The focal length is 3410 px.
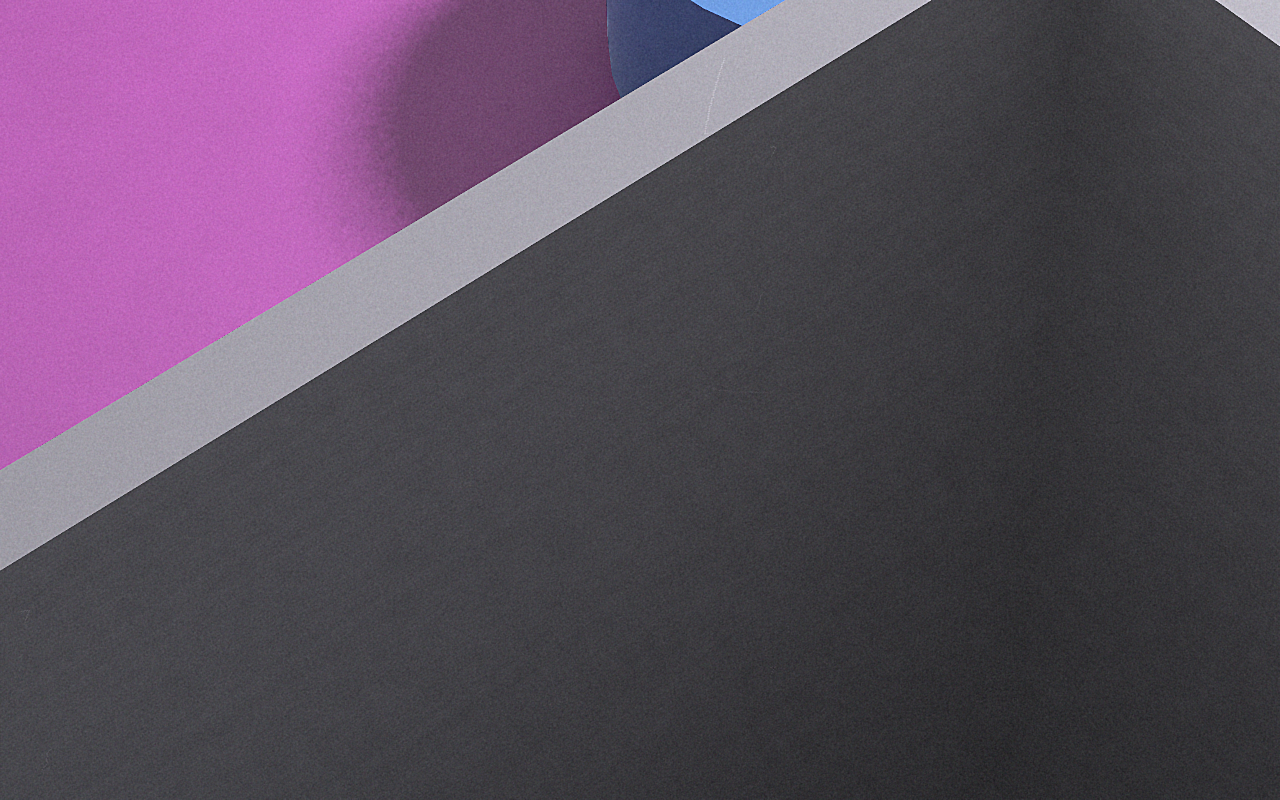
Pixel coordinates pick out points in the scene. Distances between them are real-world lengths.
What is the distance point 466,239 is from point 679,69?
1.32 inches

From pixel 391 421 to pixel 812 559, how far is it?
0.314 ft

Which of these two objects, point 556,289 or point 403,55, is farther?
point 403,55

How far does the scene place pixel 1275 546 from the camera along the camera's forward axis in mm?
427

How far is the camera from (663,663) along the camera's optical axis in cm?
43.1

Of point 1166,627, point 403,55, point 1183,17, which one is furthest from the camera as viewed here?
point 403,55

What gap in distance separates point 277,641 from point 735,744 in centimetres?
10.3

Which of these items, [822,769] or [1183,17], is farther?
[822,769]

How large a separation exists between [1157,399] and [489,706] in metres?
0.09

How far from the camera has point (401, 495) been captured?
36.9 centimetres

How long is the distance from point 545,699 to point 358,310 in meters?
0.08

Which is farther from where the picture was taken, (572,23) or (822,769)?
(572,23)

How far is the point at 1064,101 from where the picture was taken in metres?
0.41

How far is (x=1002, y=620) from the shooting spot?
0.49 metres

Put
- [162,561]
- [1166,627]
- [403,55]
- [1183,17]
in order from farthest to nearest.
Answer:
[403,55], [1166,627], [1183,17], [162,561]

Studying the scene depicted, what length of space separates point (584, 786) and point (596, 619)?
0.108 ft

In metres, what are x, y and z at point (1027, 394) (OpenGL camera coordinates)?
(0.051, 0.001, -0.452)

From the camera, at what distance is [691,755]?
0.45 meters

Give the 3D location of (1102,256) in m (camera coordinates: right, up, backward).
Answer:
(0.058, 0.018, -0.424)

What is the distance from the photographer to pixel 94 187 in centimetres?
67.1

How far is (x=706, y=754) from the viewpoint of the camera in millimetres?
454

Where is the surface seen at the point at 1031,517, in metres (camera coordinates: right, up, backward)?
(0.054, -0.016, -0.474)

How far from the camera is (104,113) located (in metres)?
0.68
